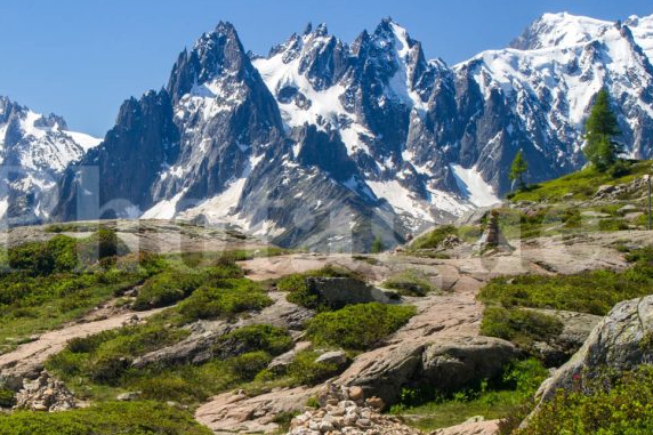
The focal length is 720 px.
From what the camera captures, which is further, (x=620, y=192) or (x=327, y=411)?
(x=620, y=192)

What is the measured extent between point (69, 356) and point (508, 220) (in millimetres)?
45783

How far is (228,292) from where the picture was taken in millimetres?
34536

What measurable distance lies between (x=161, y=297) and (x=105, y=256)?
32.8ft

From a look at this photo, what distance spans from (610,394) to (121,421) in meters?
13.0

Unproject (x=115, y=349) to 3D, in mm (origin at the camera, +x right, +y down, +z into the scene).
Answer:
(-8632, 5458, 28829)

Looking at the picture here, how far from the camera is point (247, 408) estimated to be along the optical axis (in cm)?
2404

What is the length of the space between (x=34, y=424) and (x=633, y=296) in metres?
25.4

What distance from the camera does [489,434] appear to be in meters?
14.9

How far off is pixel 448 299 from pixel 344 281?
4.76 meters

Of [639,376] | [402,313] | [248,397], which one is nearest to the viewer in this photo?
[639,376]

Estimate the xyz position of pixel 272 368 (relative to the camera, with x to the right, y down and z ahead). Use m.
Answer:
(-2.08, 5.74, 27.41)

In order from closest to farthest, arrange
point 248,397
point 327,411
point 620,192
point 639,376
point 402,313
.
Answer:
point 639,376
point 327,411
point 248,397
point 402,313
point 620,192

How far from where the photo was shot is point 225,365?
92.5 feet

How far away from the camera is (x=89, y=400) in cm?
2450

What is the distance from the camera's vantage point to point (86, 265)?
42450 mm

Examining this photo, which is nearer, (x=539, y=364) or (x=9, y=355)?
(x=539, y=364)

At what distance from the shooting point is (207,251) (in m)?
47.2

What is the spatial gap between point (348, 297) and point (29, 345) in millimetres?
14322

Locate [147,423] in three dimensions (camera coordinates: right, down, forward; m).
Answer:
(-5.22, 6.03, 20.65)

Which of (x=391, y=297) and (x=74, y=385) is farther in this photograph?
(x=391, y=297)

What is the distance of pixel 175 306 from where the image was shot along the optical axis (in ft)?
112

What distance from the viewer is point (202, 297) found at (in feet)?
112
